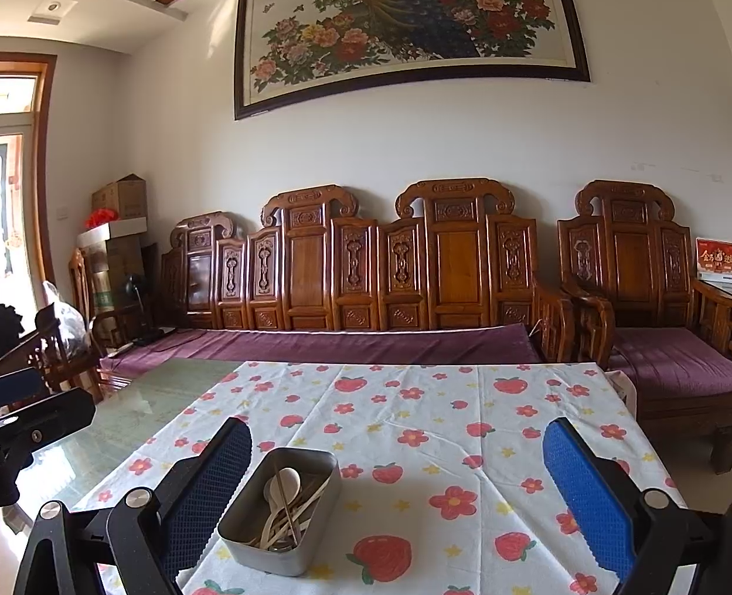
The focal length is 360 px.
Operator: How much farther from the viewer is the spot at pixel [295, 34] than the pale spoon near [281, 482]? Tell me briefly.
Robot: Just about 106 cm.
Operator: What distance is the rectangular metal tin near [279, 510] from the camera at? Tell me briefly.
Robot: Close to 44 cm.
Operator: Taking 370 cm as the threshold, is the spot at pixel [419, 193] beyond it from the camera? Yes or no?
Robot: no
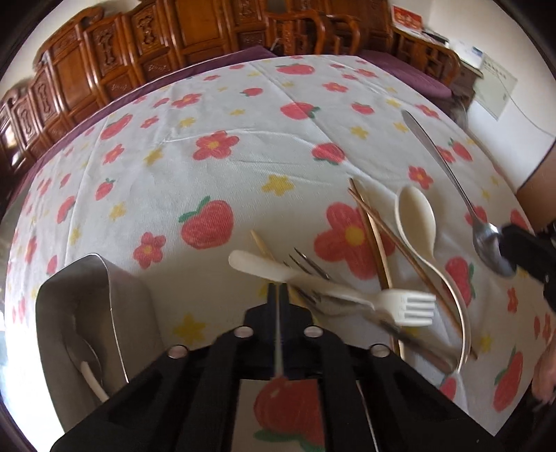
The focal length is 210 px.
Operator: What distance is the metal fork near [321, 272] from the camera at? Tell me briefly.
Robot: Close to 16 cm.
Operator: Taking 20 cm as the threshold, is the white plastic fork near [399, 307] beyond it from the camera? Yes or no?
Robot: no
